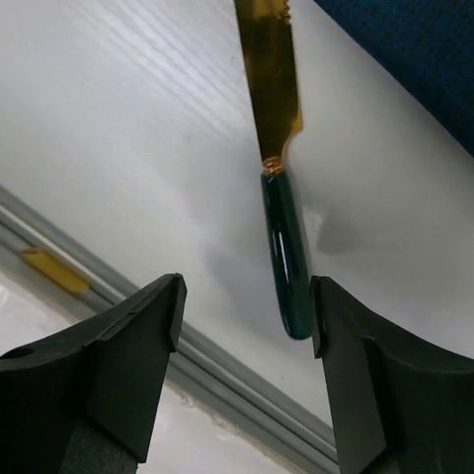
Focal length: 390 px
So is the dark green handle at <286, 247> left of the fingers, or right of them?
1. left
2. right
2
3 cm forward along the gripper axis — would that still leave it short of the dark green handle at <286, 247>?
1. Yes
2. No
2
